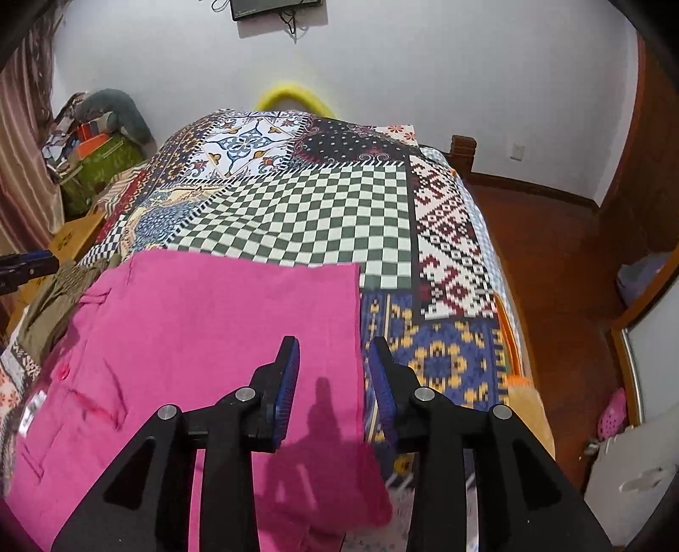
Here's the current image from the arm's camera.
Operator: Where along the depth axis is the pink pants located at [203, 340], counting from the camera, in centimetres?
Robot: roughly 18.8 centimetres
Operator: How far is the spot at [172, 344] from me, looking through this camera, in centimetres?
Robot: roughly 18.0 centimetres
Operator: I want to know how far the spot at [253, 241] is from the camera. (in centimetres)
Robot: roughly 27.8 centimetres
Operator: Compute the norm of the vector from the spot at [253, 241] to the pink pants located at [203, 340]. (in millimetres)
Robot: roughly 128 millimetres
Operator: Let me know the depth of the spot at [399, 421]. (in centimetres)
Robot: roughly 6.6 centimetres
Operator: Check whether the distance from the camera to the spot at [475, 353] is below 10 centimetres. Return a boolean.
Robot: false
